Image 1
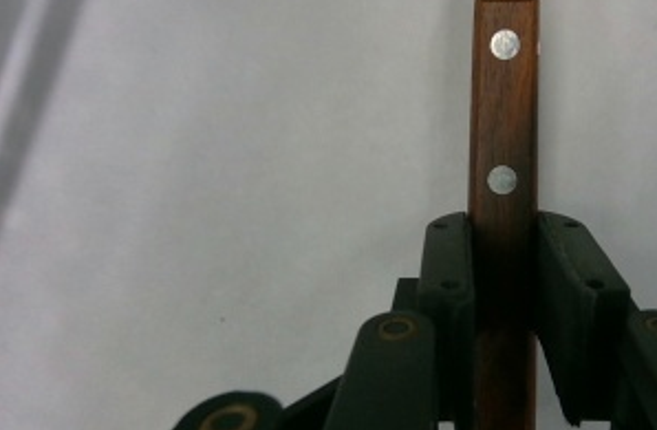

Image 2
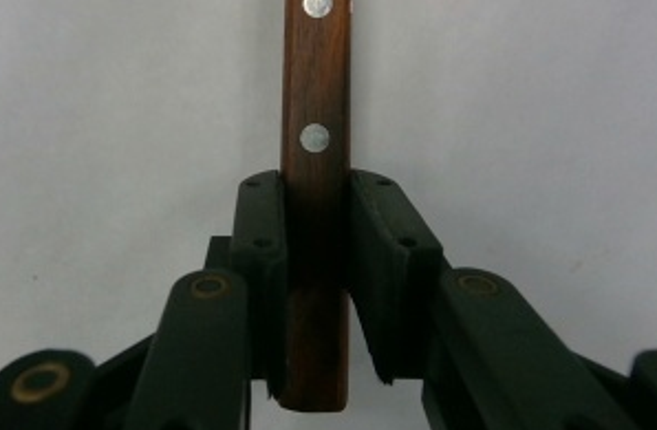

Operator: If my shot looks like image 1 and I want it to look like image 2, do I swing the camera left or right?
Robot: right
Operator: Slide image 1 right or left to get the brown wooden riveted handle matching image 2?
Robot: left
